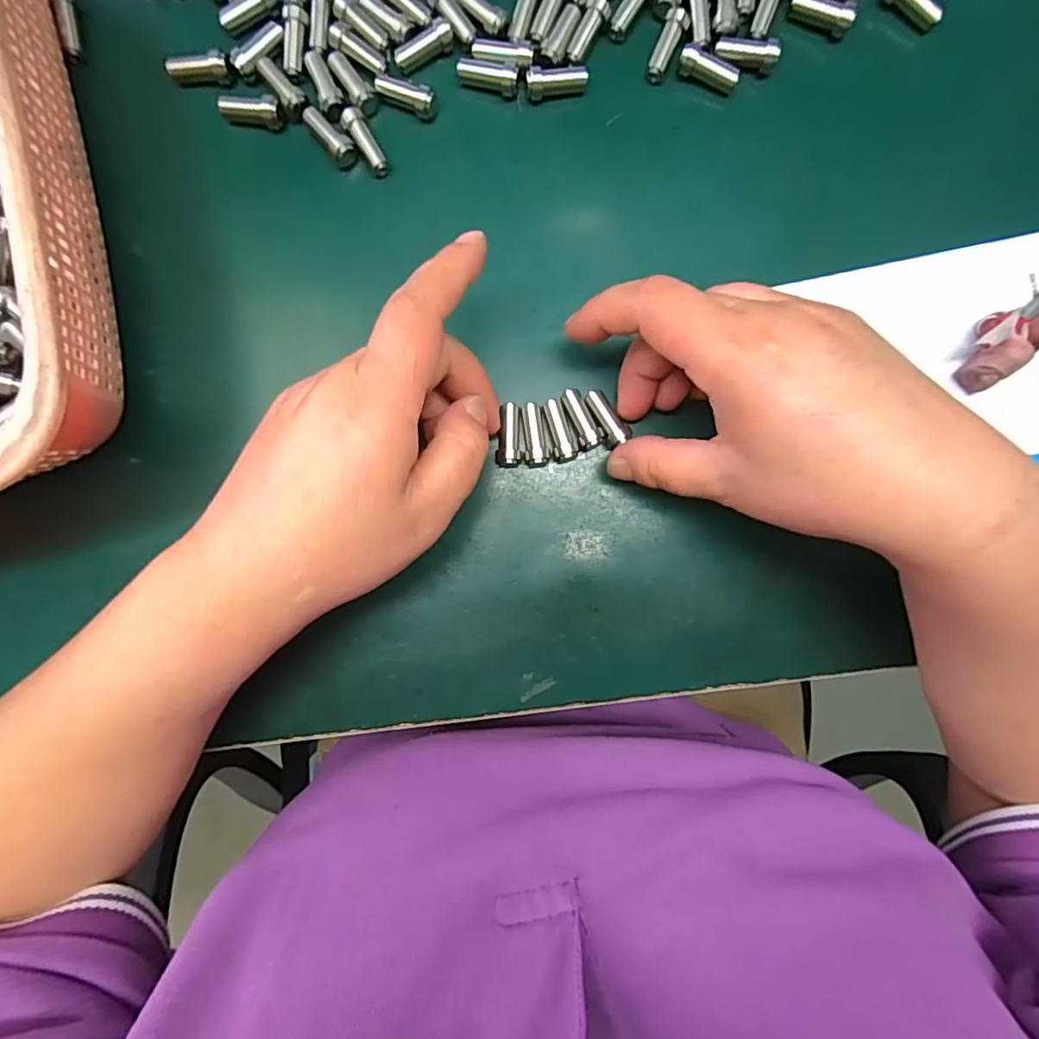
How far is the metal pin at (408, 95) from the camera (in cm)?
24.3
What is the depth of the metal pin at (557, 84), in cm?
24.4
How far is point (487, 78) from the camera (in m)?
0.239
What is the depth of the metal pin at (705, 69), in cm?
24.4
